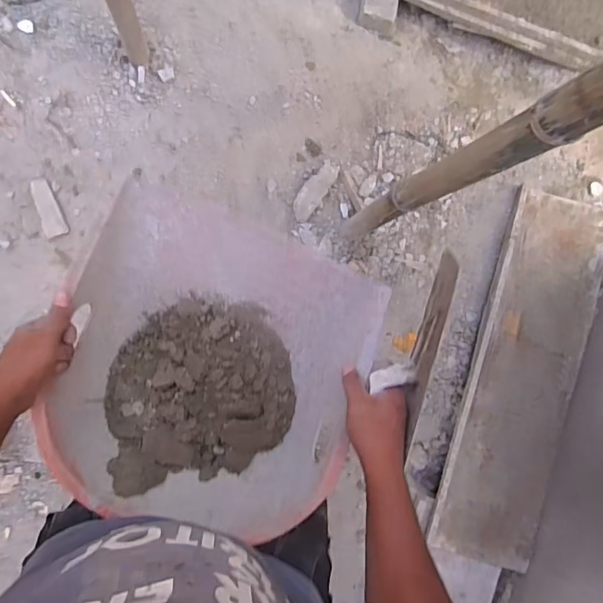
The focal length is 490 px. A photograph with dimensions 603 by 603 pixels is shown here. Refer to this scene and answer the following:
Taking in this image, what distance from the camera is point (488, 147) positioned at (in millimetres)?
706

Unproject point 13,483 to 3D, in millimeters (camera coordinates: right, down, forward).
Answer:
(-767, 484, 1293)

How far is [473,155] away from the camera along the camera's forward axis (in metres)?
0.73

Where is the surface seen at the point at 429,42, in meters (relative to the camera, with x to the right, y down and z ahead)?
(0.393, -0.795, 1.489)

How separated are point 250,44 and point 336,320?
3.579 ft

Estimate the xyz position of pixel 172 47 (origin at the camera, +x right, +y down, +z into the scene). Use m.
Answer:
(-0.362, -0.710, 1.357)

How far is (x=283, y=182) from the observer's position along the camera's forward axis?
1.41 m

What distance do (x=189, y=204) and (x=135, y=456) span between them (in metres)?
0.36

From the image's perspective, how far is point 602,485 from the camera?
4.134 ft

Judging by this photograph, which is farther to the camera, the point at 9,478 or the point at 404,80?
the point at 404,80

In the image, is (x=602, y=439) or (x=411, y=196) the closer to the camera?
(x=411, y=196)

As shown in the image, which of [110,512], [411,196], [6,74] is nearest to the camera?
[110,512]

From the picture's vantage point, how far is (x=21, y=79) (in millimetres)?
1288

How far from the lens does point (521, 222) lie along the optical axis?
1441 mm

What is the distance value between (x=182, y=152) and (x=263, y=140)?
23.5cm

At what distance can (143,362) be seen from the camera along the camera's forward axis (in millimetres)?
679

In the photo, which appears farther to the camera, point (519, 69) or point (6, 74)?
point (519, 69)

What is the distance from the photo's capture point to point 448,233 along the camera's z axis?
1.51m

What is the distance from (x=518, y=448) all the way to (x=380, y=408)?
1073 mm

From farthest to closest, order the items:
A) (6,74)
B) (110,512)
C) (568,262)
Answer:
1. (568,262)
2. (6,74)
3. (110,512)

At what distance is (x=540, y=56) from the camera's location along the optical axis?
1.46 metres

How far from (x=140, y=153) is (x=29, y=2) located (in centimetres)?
48.2

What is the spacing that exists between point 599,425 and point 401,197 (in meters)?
0.85
